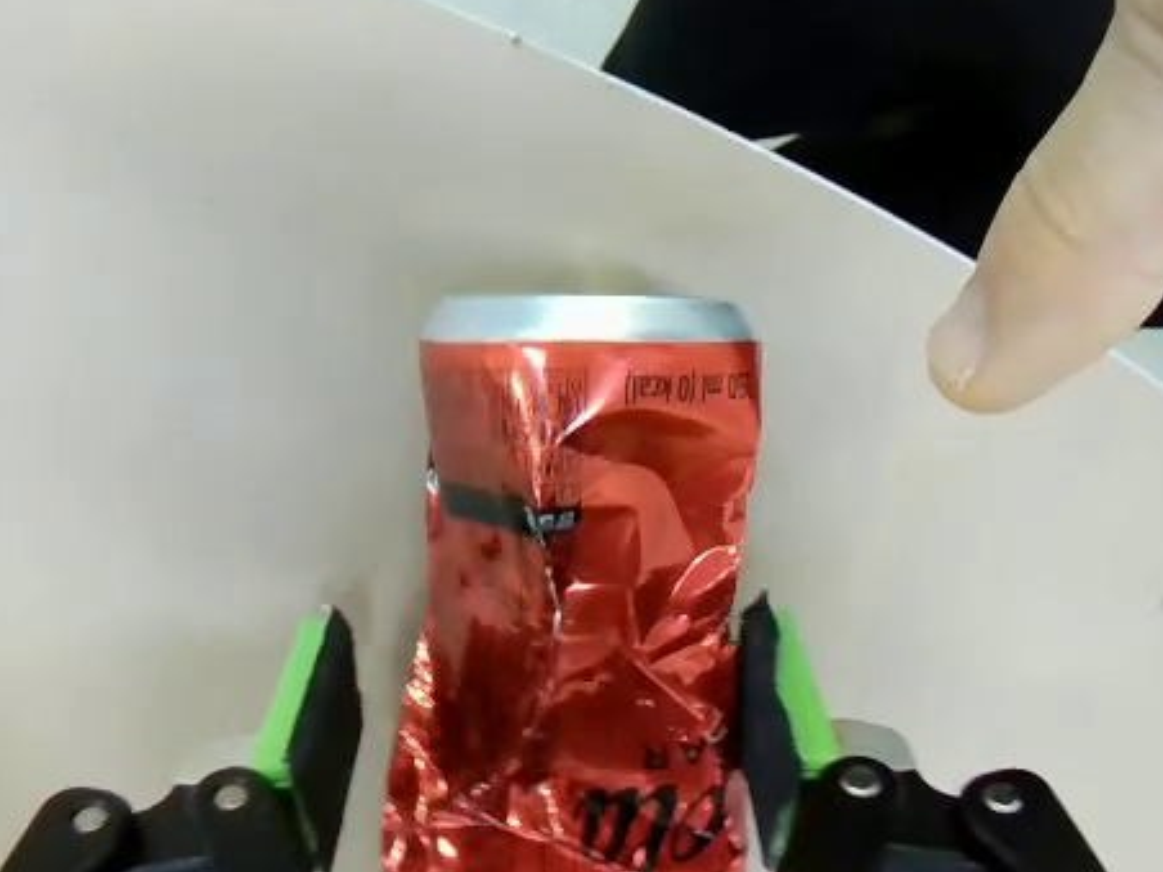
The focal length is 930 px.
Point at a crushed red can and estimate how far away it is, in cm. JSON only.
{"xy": [564, 808], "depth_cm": 12.7}
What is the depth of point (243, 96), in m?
0.15
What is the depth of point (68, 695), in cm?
15.9
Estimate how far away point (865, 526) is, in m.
0.17
